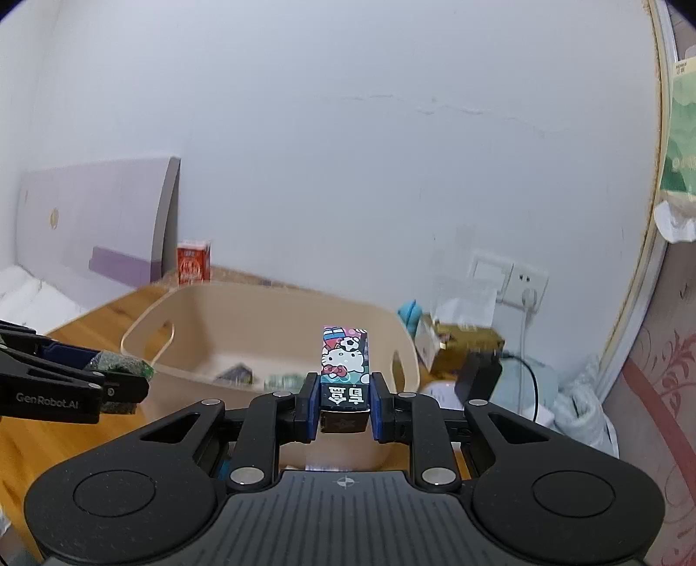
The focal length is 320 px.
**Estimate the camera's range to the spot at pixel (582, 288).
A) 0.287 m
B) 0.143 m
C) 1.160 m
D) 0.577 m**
D

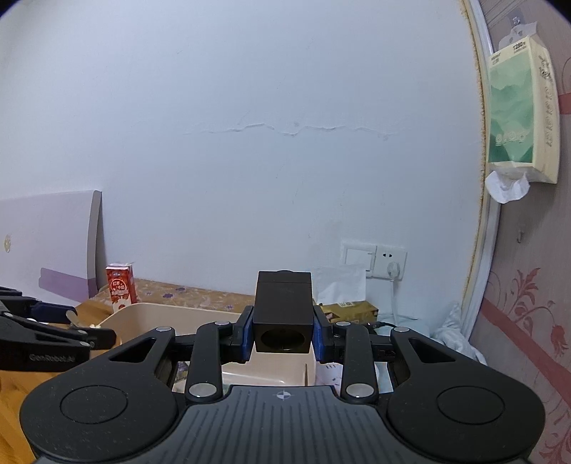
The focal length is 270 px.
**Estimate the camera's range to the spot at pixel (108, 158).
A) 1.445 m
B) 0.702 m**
B

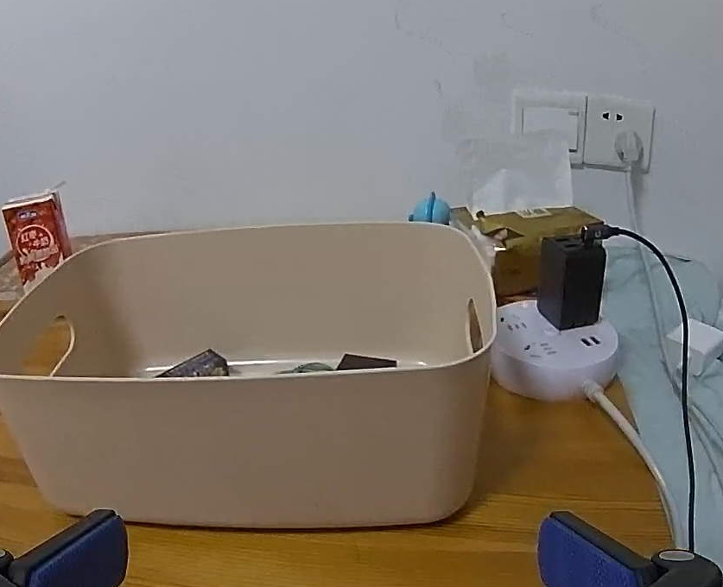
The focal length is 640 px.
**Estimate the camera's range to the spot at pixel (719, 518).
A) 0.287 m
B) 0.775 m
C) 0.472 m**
C

